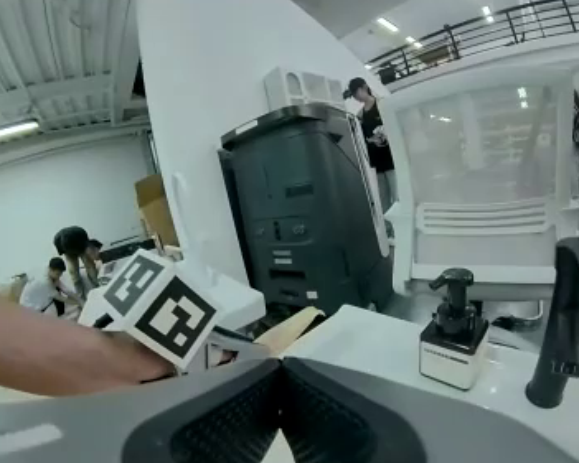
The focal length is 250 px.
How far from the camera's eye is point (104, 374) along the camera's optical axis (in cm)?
16.1

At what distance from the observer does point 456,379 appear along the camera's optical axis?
231 millimetres

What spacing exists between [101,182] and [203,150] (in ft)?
10.874

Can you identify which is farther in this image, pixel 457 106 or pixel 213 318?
pixel 457 106

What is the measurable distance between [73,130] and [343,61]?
4.146 metres

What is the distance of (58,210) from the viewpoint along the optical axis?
112.75 inches

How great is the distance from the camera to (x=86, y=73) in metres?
2.134

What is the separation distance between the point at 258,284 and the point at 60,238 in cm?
305.8

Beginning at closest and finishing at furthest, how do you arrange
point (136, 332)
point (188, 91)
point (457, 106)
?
point (136, 332) → point (457, 106) → point (188, 91)

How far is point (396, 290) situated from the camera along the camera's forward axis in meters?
0.651

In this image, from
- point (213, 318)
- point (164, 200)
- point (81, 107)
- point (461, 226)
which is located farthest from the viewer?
point (81, 107)

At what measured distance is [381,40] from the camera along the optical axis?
4.808 meters

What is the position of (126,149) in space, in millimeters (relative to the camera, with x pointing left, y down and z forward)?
(2619, -1342, 3457)

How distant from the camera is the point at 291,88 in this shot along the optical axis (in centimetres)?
221.8

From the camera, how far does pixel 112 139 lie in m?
3.318

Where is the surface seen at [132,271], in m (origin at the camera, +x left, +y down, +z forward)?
(0.137, 0.034, 0.194)

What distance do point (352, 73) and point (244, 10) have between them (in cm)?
173.5

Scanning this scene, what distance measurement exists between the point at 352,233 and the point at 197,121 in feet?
2.864

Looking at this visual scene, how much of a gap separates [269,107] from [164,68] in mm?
1470

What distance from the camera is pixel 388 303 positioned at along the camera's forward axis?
1.207 m

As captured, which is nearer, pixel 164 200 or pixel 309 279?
pixel 309 279

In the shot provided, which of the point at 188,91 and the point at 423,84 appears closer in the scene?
the point at 423,84

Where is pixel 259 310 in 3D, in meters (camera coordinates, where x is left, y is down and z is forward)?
(0.068, 0.183, 0.555)
